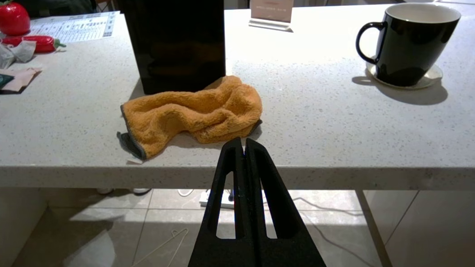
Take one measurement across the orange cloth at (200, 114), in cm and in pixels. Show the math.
True span ≈ 18.2 cm
Opposite edges: (118, 135), (260, 100)
Span in the image = sqrt((260 - 118)^2 + (135 - 100)^2) = 146 px
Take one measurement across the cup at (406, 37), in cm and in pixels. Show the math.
True span ≈ 9.2 cm
Opposite edges: (382, 21), (437, 58)
Span in the image = sqrt((437 - 382)^2 + (58 - 21)^2) = 66 px
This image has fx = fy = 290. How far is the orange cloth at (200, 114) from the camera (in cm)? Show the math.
Depth = focal length * true span / span in the image = 290 * 18.2 / 146 = 36.2 cm
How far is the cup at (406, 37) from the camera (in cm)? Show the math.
Depth = focal length * true span / span in the image = 290 * 9.2 / 66 = 40.4 cm
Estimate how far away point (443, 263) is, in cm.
80.8
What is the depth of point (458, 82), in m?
0.444
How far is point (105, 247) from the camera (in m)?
1.188
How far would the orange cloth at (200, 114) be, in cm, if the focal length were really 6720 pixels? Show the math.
Depth = focal length * true span / span in the image = 6720 * 18.2 / 146 = 837.7 cm
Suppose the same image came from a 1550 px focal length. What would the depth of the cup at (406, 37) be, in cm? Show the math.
Depth = focal length * true span / span in the image = 1550 * 9.2 / 66 = 216.1 cm
